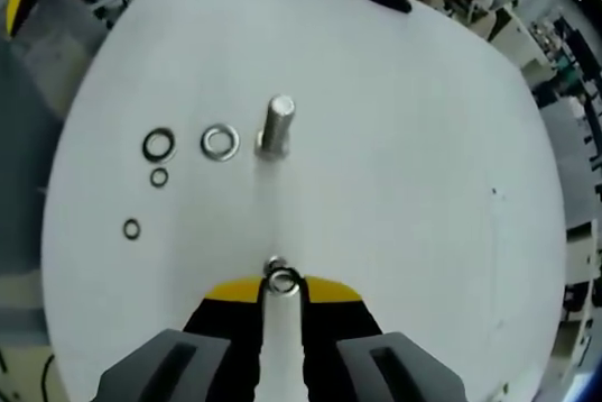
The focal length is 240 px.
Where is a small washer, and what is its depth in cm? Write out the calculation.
Pixel: (221, 128)
Opposite edges: (201, 142), (239, 142)
Size in pixels = 239 − 201 = 38 px
Actual size ≈ 3.5 cm
Depth = focal length × actual size ÷ size in pixels = 240 × 3.5 ÷ 38 = 22.1 cm
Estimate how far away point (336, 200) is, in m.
0.206
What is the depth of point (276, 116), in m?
0.157
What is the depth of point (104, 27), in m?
0.241
